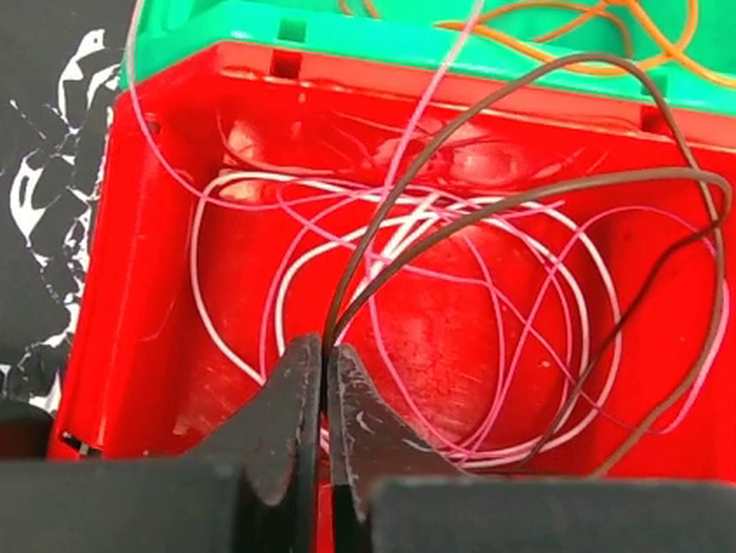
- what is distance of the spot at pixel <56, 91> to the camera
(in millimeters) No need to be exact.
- Looks like 235 mm.
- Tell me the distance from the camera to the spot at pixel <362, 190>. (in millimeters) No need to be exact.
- Estimated at 234 mm.
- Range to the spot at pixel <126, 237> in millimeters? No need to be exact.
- Roughly 190 mm from the viewpoint.
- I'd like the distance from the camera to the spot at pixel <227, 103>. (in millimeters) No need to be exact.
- About 177 mm.
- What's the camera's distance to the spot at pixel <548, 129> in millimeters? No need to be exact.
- Estimated at 169 mm.
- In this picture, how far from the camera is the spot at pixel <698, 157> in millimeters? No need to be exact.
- It's roughly 169 mm from the lens.
